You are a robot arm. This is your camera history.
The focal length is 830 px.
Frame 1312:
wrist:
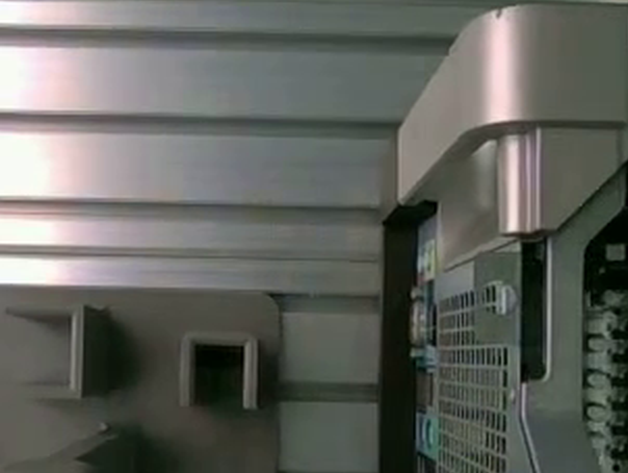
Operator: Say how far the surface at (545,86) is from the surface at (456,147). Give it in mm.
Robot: 33
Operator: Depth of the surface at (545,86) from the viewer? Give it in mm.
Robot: 214
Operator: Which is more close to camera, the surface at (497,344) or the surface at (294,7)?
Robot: surface at (497,344)
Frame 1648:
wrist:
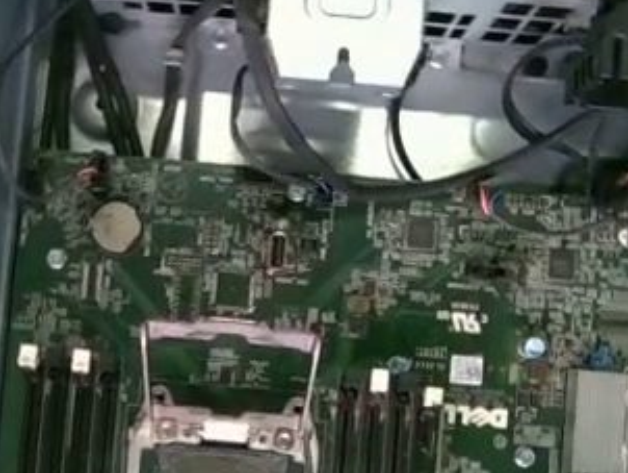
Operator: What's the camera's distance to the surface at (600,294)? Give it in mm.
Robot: 344
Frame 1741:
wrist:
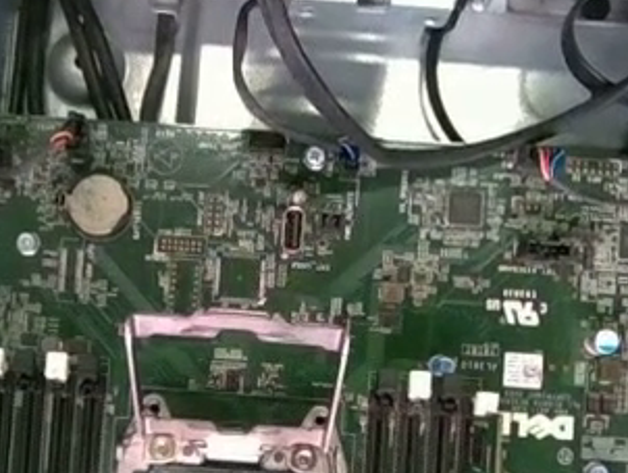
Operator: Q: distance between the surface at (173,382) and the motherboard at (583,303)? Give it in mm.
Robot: 140
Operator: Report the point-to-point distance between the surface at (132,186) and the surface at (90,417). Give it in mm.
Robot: 79
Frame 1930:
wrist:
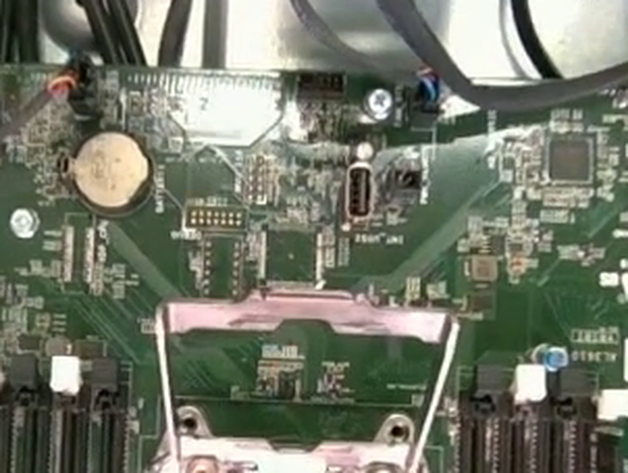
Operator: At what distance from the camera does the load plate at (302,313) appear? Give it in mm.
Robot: 214
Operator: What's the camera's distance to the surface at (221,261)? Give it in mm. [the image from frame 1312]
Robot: 372
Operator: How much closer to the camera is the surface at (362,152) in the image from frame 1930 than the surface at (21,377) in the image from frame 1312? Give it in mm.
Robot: 135
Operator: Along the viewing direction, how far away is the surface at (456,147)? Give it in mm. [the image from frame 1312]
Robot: 239
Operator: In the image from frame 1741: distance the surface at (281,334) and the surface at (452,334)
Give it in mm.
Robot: 84
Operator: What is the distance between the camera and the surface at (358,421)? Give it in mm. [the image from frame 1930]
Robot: 216
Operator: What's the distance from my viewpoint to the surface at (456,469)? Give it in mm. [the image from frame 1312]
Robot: 280
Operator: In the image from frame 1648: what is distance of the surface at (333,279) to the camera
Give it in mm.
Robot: 336
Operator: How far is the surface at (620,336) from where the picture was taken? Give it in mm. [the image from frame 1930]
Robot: 225
